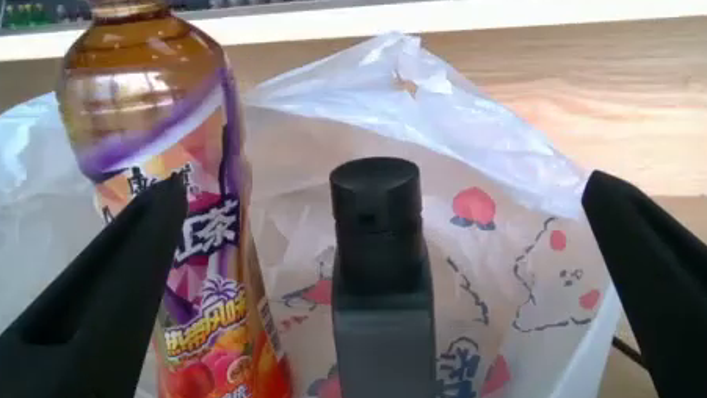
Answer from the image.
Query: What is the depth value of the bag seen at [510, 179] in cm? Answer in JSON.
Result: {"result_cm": 26.8}
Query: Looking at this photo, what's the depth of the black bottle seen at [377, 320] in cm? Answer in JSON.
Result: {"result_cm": 17.5}
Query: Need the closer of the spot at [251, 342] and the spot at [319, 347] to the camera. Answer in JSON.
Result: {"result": "spot at [251, 342]"}
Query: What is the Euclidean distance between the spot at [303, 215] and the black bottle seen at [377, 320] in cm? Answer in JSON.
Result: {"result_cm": 22.1}
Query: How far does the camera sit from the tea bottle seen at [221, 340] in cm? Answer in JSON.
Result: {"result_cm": 22.0}
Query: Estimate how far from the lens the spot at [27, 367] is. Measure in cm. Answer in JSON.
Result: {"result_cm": 6.9}
